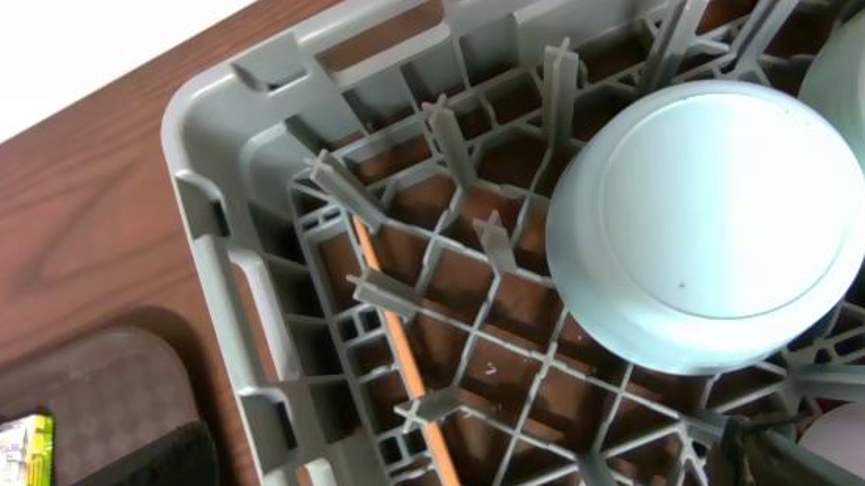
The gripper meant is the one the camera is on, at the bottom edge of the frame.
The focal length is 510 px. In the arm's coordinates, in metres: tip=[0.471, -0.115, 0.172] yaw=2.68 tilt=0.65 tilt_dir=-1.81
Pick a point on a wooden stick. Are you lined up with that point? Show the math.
Wooden stick: at (400, 340)
Where the gripper would land if lowered vertically: (511, 413)
Error right in the picture ~ -0.055 m
Error up in the picture ~ 0.036 m
Picture right, in the arm's axes = (cos(yaw), sin(yaw)) = (cos(2.68), sin(2.68)) = (-0.895, 0.445)
Picture up, in the arm's axes = (-sin(yaw), cos(yaw)) = (-0.445, -0.895)
Move = error right * picture right + error up * picture up = -0.055 * (-0.895, 0.445) + 0.036 * (-0.445, -0.895) = (0.033, -0.057) m
Goal = tip + move = (0.471, -0.115) + (0.033, -0.057) = (0.504, -0.172) m
Length of the move = sqrt(0.033**2 + (-0.057)**2) = 0.066 m
Lined up (within 0.02 m)? 0.066 >= 0.02, so no
